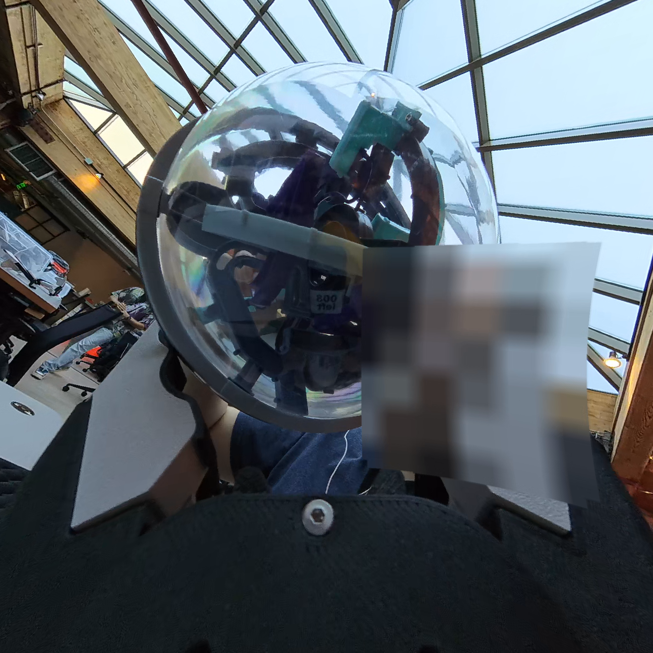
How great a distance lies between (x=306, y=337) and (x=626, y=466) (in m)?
4.53

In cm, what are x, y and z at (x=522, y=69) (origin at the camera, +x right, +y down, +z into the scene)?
(189.6, -248.1, 264.9)

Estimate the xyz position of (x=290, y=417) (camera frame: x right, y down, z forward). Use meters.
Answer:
(-0.015, 0.038, 0.114)

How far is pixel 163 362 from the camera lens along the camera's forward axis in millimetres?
92

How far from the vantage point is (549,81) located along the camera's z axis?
2.53 metres

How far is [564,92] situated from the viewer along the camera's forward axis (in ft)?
8.19

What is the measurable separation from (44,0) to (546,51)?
16.439 feet

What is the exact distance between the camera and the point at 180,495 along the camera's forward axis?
0.07 m

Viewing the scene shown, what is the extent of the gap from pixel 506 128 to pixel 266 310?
14.188 feet

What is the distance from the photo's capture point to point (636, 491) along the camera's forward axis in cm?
309.4

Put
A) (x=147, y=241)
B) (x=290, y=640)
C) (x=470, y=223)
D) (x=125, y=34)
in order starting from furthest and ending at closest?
(x=125, y=34), (x=470, y=223), (x=147, y=241), (x=290, y=640)

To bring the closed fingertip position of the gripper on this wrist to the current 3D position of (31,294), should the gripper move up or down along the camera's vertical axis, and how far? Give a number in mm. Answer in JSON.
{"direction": "up", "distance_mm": 126}

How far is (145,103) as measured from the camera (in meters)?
3.55

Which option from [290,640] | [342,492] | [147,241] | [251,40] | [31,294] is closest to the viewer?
[290,640]

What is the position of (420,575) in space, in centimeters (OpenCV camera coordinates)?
(1.5, 3.9, 4.3)

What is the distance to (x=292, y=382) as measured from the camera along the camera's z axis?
4.01 inches

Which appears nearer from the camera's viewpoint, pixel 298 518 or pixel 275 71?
pixel 298 518

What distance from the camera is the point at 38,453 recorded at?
36.1 cm

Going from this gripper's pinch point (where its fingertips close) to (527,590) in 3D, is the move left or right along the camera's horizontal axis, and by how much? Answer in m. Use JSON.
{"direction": "right", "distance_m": 0.031}

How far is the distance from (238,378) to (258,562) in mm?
61

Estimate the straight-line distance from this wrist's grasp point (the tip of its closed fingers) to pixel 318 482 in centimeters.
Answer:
24.5

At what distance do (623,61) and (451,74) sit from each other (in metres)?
1.70

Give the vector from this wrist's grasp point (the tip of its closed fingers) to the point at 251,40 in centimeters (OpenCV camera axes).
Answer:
(-114.6, -436.2, 403.6)

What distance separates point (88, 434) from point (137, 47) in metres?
7.48

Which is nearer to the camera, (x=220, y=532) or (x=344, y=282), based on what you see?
(x=220, y=532)

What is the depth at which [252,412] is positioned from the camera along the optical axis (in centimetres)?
10.3

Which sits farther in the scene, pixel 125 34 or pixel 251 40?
pixel 125 34
